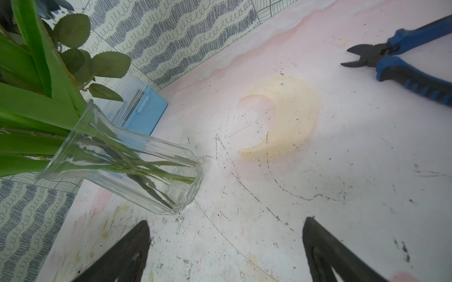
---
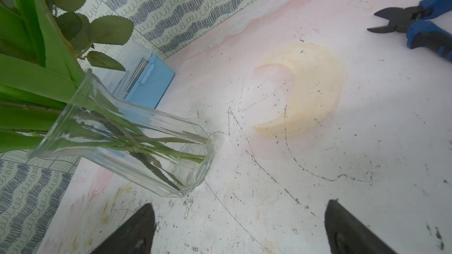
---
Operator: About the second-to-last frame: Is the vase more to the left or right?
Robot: Left
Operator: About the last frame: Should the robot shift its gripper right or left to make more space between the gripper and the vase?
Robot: Right
